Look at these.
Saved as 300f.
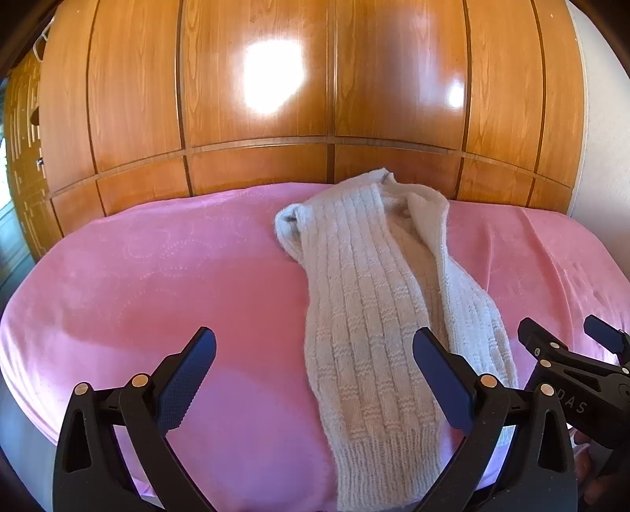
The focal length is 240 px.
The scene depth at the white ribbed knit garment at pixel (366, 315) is 9.3 in.
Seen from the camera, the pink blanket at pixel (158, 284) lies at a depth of 11.4 in.
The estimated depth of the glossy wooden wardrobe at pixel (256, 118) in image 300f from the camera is 19.6 in.
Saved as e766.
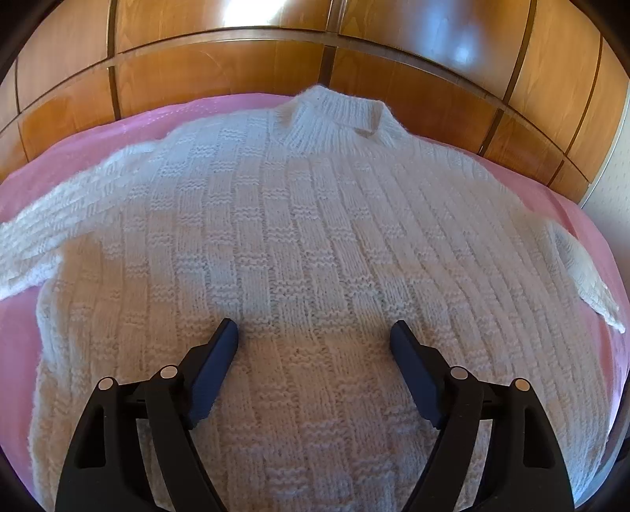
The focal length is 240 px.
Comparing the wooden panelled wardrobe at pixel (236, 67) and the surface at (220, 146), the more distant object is the wooden panelled wardrobe at pixel (236, 67).
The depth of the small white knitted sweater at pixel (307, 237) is 5.3 in.
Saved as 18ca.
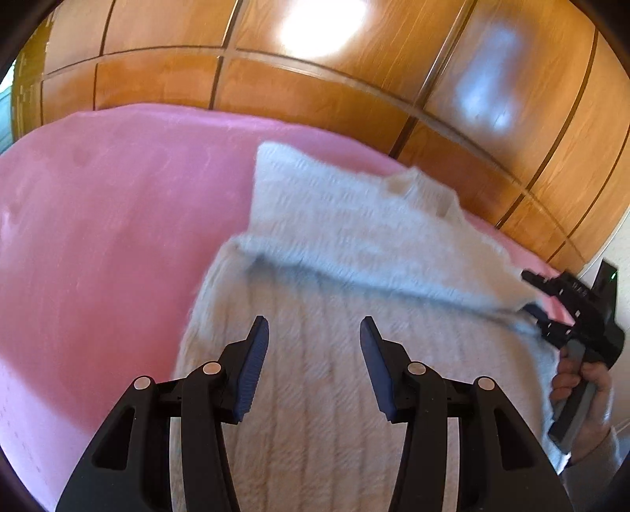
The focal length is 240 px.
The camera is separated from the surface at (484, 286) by 8.3 in.
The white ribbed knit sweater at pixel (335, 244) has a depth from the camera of 7.3 in.
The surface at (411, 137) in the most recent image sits 16.6 in from the camera.
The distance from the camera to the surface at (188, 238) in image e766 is 4.9 in.
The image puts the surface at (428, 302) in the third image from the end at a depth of 10.0 in.
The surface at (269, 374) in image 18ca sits 4.7 in from the camera.
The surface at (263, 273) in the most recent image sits 6.4 in from the camera.
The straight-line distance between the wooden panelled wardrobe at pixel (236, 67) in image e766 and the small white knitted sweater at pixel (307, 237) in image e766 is 13.4 in.
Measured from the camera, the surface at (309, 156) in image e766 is 6.9 in away.
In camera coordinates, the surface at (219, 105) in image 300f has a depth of 18.3 in.
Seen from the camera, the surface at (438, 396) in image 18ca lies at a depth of 2.4 in.
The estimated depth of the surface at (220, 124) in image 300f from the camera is 19.5 in.
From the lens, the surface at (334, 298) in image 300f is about 10.2 in away.
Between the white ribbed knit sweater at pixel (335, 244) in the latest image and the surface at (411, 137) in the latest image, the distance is 15.1 in.
